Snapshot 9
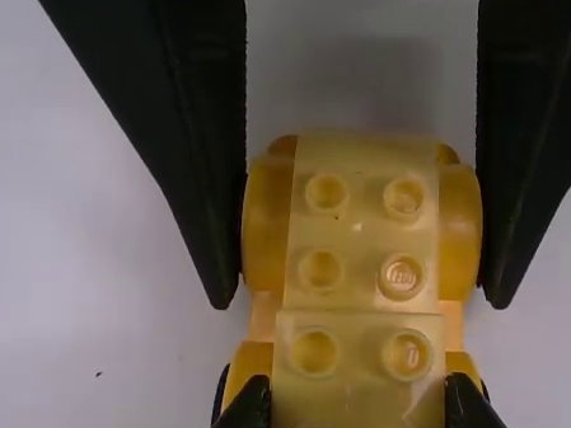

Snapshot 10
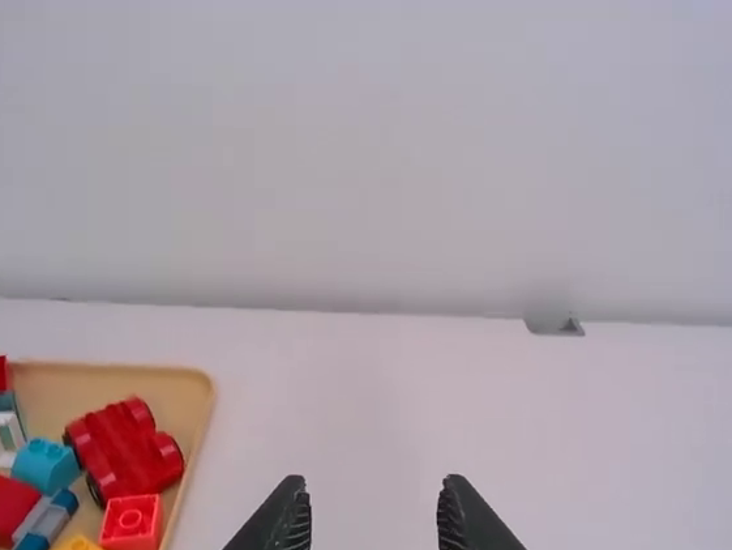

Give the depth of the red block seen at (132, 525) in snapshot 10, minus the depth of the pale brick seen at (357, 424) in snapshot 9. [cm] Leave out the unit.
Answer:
23.4
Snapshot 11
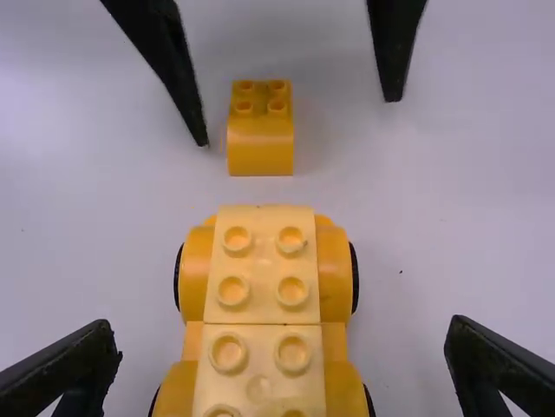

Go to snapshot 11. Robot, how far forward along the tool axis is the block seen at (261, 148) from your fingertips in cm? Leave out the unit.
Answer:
8.6
